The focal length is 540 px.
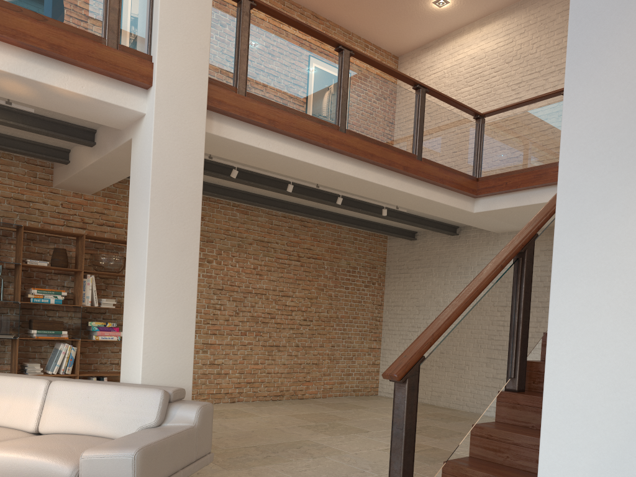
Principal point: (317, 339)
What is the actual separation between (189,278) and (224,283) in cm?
366

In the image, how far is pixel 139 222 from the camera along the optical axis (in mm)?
4358

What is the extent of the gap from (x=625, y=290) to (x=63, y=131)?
5215 millimetres

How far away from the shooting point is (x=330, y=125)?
5.43 m

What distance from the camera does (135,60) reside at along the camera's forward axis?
4134 millimetres

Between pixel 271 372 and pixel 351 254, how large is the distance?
2629 mm

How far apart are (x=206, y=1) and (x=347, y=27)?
567 cm

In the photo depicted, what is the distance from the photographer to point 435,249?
30.7 ft

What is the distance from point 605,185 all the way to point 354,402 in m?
7.70

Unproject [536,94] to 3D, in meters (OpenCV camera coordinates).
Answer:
(3.24, -3.63, 8.01)

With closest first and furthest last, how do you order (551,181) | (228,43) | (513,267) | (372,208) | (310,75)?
(513,267) → (228,43) → (310,75) → (551,181) → (372,208)

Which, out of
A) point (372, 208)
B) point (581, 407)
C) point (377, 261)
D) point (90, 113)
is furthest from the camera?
point (377, 261)

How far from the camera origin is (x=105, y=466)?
2975mm

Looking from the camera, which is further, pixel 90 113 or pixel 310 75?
pixel 310 75

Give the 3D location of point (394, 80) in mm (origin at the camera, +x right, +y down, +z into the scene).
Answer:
(1423, -4843, 10124)

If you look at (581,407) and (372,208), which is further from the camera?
(372,208)

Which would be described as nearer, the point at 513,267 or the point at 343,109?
the point at 513,267

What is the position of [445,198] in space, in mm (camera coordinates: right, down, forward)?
(1582, -1756, 6743)

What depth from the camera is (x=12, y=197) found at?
6277 millimetres

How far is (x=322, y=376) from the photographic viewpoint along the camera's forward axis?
30.9 ft

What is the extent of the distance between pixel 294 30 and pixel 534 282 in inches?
281

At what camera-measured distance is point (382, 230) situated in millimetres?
9196

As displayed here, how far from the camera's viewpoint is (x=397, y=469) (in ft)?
8.84
